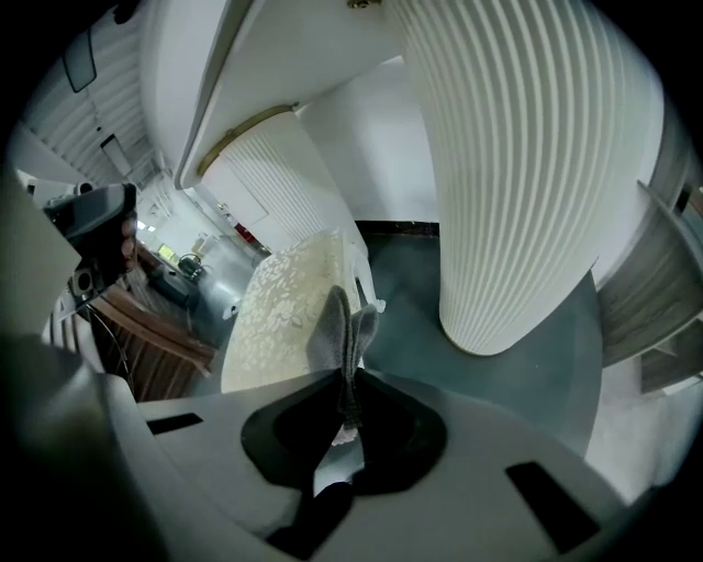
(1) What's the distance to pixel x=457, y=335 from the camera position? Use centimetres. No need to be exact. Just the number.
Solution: 42
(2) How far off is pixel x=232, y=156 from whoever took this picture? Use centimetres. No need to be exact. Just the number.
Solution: 32
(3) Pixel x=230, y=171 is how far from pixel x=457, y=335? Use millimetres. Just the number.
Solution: 793
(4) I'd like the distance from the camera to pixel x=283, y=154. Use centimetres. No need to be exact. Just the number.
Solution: 38
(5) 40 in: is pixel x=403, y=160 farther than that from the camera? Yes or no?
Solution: No.
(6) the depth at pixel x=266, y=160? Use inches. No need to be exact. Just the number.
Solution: 14
